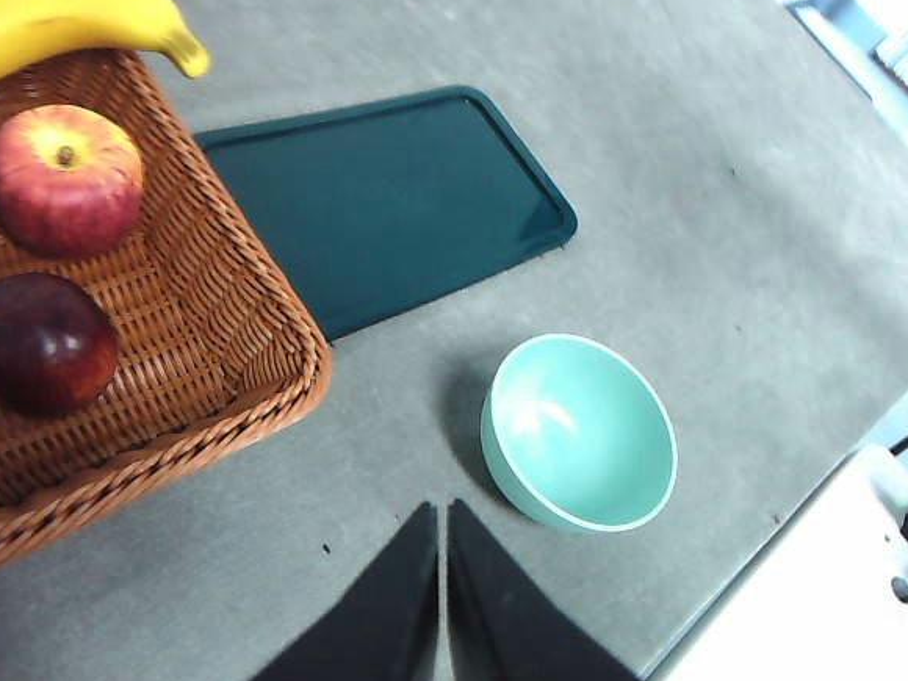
To point right at the banana seen at (57,16), I need to shift 197 mm to the left and 104 mm up.
Lining my fingers up with the brown wicker basket seen at (227,282) takes a sideways move of 114 mm to the left.
The horizontal and vertical correction to target the red-and-yellow apple seen at (66,174) is 176 mm to the left and 32 mm up.
Only counting the approach direction, the plum seen at (39,342) is forward of the fingertip plane by 174 mm.
